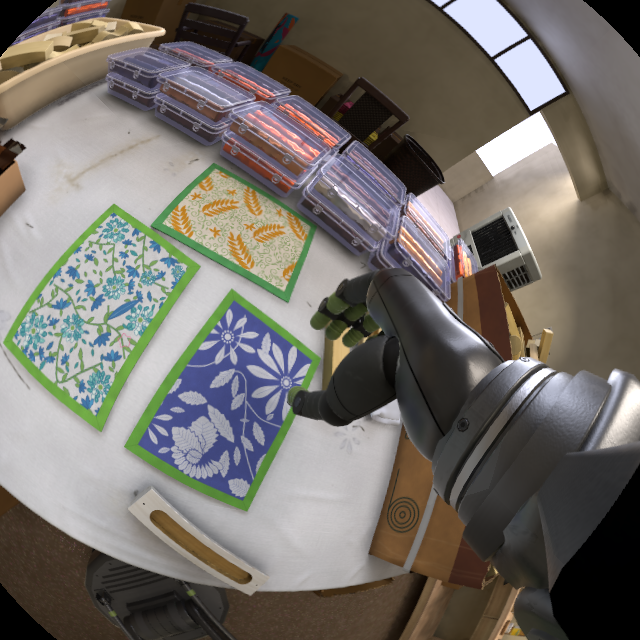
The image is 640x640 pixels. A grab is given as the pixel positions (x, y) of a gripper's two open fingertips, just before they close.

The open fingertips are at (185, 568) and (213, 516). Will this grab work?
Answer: Yes

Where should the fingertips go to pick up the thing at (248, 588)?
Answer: [[184, 560], [218, 531]]

